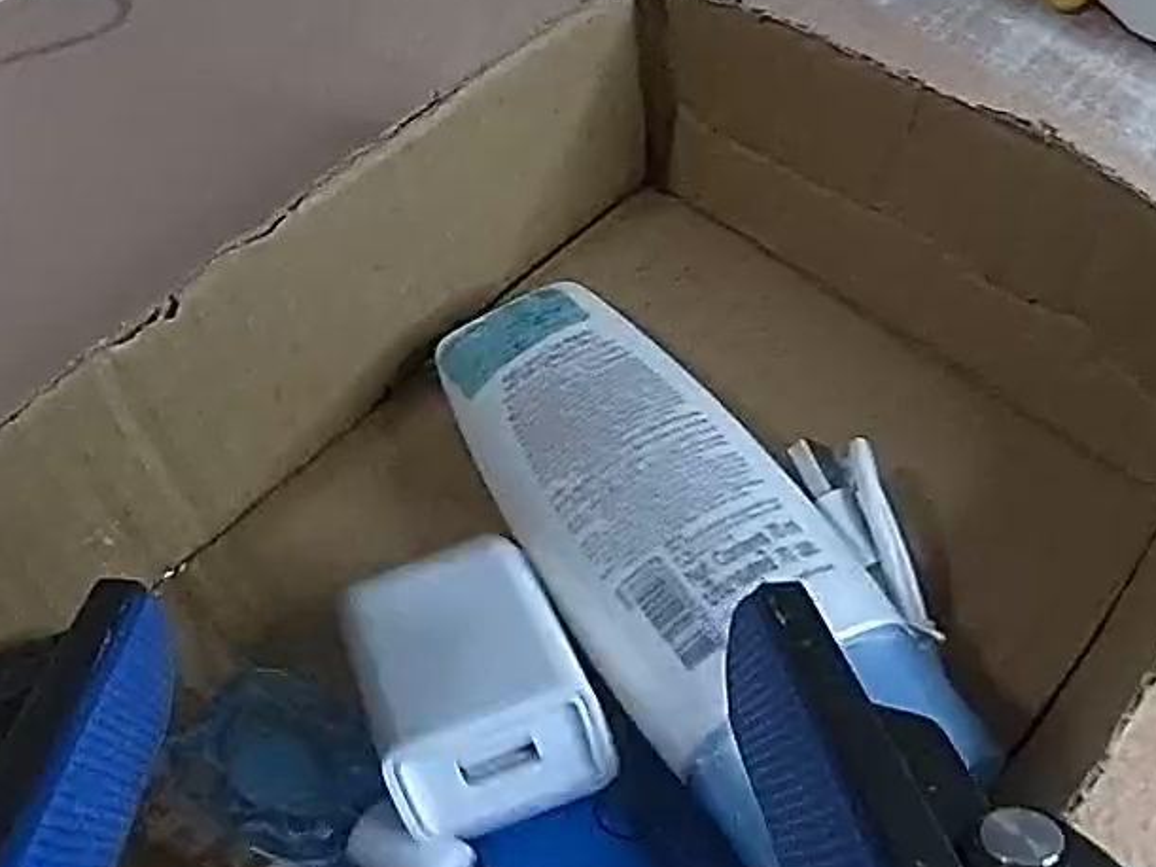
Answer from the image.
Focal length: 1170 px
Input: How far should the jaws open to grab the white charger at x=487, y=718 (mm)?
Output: 35 mm.
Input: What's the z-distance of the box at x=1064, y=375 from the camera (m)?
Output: 0.224 m.
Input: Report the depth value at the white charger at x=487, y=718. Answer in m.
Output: 0.176 m.
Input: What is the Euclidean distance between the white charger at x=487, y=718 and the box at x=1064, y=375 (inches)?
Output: 5.6 in.
